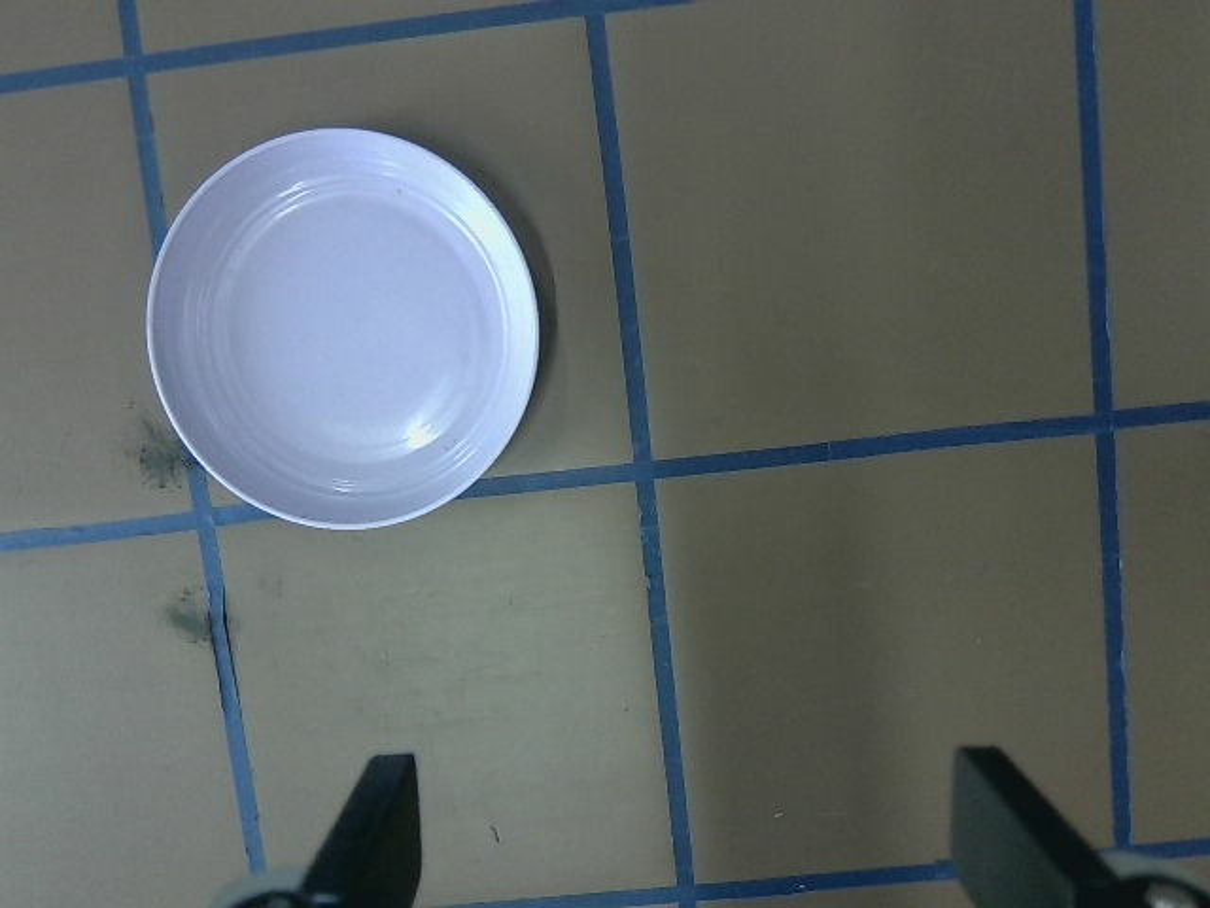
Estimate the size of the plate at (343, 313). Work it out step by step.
True size ≈ 20.0 cm
Opposite edges: (343, 129), (343, 526)
Size in pixels = 526 - 129 = 397 px
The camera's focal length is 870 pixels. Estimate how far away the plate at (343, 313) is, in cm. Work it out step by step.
Distance from the camera = focal length · true size / size in pixels = 870 · 20.0 / 397 = 43.8 cm
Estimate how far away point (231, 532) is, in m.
0.478
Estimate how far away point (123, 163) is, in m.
0.461
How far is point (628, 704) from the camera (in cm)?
48.0
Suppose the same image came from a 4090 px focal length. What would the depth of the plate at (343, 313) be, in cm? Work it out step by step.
Distance from the camera = focal length · true size / size in pixels = 4090 · 20.0 / 397 = 206.0 cm
